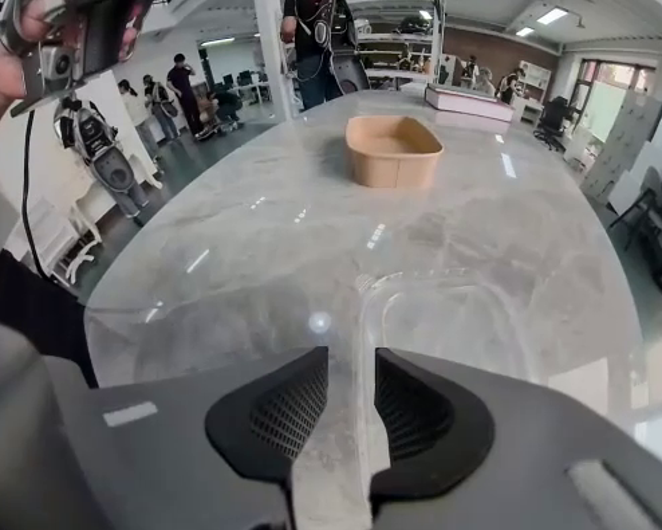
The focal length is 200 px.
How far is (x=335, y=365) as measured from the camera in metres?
0.135

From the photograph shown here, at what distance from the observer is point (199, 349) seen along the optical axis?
14.6 centimetres

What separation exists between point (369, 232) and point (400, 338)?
101 mm

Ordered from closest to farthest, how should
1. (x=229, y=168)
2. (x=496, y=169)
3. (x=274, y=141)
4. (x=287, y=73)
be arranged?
1. (x=496, y=169)
2. (x=229, y=168)
3. (x=274, y=141)
4. (x=287, y=73)

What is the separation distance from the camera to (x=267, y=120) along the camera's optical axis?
3192 mm

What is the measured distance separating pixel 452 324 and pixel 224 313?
0.593ft

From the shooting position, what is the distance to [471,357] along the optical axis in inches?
4.70

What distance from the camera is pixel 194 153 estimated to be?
2597 millimetres

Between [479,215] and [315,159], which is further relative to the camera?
[315,159]

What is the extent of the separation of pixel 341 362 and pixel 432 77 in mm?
2620

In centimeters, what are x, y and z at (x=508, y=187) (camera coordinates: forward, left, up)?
(21.3, -25.2, 10.8)

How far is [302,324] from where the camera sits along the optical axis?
147 mm

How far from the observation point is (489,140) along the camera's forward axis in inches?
12.44

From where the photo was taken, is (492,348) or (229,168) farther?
(229,168)

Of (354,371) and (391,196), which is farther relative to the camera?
(391,196)

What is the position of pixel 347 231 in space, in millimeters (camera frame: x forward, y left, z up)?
(194, -16, 33)

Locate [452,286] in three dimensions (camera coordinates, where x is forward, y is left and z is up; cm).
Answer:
(14.7, -9.8, -1.9)

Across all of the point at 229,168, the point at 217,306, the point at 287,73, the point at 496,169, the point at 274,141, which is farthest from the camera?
the point at 287,73

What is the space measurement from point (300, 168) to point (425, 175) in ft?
0.582

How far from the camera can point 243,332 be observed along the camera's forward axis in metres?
0.150

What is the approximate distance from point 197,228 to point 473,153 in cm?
44.6

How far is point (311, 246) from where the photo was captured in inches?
7.42

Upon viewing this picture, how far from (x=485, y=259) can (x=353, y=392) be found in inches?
6.26
